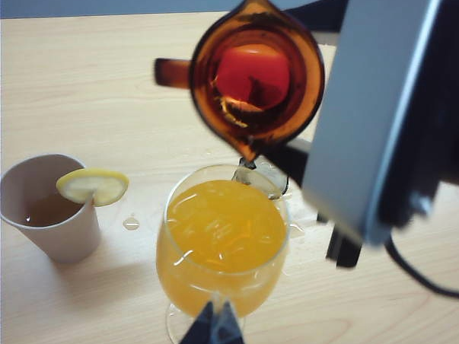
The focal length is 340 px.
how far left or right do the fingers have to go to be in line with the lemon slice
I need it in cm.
Left by 12.0 centimeters.
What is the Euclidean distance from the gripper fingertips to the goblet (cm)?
Roughly 8.6 centimeters.
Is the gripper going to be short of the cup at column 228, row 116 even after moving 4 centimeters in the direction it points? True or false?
True.
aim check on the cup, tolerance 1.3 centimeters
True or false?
False.
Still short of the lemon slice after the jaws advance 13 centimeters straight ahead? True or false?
True.
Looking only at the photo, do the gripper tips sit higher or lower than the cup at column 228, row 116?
Lower.
